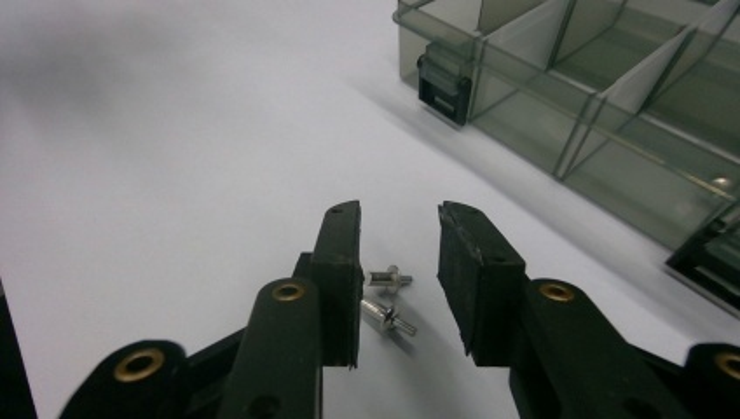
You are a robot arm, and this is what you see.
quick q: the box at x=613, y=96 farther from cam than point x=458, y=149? no
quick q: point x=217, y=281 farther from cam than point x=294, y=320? yes
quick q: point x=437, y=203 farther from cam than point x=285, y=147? no
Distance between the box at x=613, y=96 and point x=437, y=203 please Estimated: 7.0 cm.
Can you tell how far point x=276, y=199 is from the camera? The camera is 15.5 cm from point x=276, y=199.
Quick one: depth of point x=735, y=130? About 14.9 cm.
